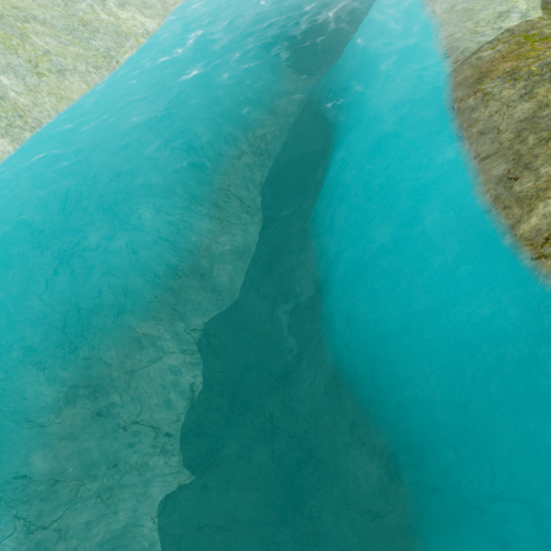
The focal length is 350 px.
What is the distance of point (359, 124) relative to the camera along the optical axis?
12.2m

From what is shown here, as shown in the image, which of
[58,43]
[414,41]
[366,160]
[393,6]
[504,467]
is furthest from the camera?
[58,43]

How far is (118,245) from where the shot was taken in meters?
13.7

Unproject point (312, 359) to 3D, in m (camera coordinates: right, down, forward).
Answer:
(1.37, 3.01, 12.35)

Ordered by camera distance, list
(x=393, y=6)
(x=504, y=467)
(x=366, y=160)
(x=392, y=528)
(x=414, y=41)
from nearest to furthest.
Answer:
(x=504, y=467) < (x=392, y=528) < (x=366, y=160) < (x=414, y=41) < (x=393, y=6)

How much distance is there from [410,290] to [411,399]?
2.58 metres

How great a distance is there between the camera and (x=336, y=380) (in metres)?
10.5

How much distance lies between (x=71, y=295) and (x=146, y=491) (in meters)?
7.21

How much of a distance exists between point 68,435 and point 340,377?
367 inches

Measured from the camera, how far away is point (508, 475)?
20.6 ft

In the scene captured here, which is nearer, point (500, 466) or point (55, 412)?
point (500, 466)

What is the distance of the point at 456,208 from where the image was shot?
775cm

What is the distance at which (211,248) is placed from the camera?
15.6 metres

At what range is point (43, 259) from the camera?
13.7 m

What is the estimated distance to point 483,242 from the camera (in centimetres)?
697

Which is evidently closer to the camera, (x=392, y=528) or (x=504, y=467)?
(x=504, y=467)

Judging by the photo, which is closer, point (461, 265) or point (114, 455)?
point (461, 265)

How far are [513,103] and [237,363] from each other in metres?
13.2

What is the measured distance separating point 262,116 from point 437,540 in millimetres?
19470

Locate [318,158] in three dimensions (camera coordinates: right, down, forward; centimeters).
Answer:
(228, -604, 1812)

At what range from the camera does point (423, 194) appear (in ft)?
28.6

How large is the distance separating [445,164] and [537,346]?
4.74m

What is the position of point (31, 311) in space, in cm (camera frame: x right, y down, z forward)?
(-843, 128, 1290)
